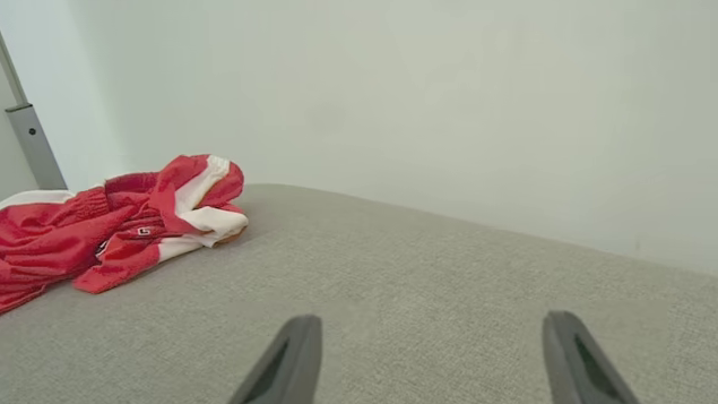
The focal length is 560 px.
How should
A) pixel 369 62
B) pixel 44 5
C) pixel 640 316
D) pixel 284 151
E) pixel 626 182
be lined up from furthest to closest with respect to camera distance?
pixel 44 5 > pixel 284 151 > pixel 369 62 > pixel 626 182 > pixel 640 316

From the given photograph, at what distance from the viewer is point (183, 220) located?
0.450 m

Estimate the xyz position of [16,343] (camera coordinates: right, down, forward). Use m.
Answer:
(-0.225, 0.094, 0.387)

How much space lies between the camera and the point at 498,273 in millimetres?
370

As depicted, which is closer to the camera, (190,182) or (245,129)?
(190,182)

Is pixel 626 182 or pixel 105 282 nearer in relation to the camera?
pixel 105 282

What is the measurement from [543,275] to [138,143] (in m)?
0.979

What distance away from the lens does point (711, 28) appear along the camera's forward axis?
1.511ft

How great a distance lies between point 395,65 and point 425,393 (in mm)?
507

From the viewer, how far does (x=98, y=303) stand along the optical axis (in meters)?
0.413

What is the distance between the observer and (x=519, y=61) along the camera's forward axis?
0.590m

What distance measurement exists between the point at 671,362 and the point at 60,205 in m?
0.466

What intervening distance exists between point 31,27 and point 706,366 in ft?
4.296

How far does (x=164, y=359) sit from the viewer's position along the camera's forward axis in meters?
0.331

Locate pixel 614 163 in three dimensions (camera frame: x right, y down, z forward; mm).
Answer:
(260, -43, 547)

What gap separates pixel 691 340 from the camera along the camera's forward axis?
273mm

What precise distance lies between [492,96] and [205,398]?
1.501 feet

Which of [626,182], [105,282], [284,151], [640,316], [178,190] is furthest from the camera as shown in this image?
[284,151]

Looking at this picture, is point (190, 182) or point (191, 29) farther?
point (191, 29)

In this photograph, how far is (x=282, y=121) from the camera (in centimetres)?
86.9

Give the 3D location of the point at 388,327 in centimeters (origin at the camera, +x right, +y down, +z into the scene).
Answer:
(1.7, 7.3, 32.1)

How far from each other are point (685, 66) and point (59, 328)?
0.540 metres

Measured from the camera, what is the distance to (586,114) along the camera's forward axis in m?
0.555
